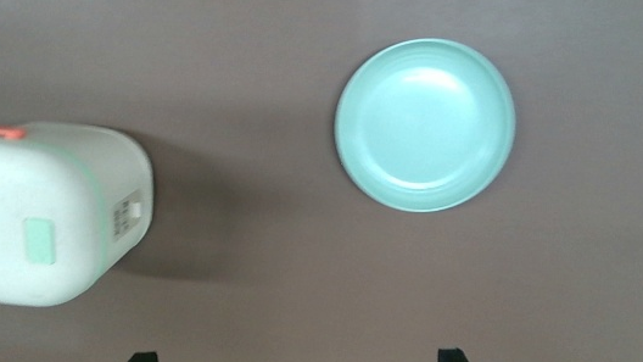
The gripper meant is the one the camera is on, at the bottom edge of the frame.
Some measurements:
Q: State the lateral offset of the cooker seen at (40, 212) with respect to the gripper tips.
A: left by 0.257 m
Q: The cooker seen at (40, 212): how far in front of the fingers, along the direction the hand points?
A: approximately 0.268 m
